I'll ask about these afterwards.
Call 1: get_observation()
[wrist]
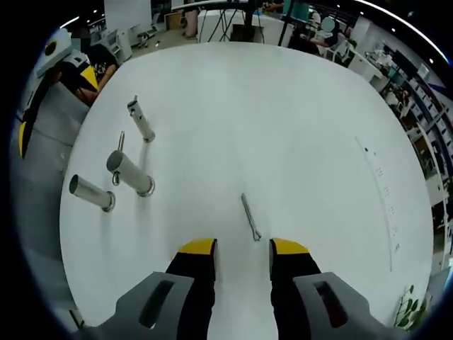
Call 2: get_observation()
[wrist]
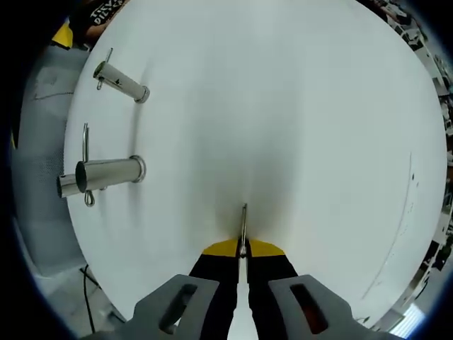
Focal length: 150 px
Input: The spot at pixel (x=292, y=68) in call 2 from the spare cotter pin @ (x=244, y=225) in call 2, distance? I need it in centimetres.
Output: 14.4 centimetres or so.
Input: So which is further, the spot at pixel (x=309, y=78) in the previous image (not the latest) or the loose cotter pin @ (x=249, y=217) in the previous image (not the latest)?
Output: Looks like the spot at pixel (x=309, y=78) in the previous image (not the latest).
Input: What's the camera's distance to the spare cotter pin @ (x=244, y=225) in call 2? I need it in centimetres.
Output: It's roughly 11.7 centimetres from the lens.
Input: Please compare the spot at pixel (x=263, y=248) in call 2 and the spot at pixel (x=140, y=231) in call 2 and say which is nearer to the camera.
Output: The spot at pixel (x=263, y=248) in call 2 sits closer.
